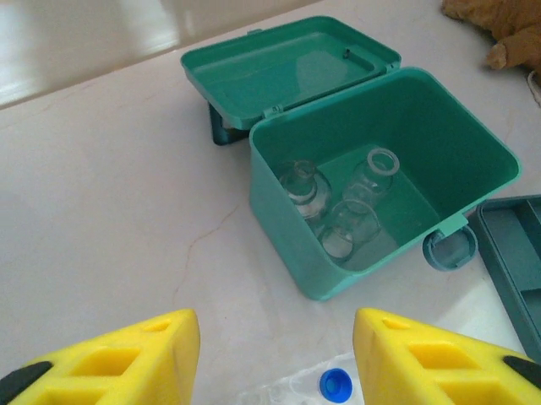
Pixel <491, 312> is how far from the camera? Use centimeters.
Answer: Around 35.9 cm.
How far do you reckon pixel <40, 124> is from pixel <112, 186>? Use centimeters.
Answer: It comes to 13.8 cm.
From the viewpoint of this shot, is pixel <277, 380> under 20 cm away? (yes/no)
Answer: No
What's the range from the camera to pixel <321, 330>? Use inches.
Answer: 13.1 in, roughly.
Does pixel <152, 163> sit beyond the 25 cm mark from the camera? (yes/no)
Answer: Yes
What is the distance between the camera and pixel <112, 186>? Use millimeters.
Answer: About 387 mm.
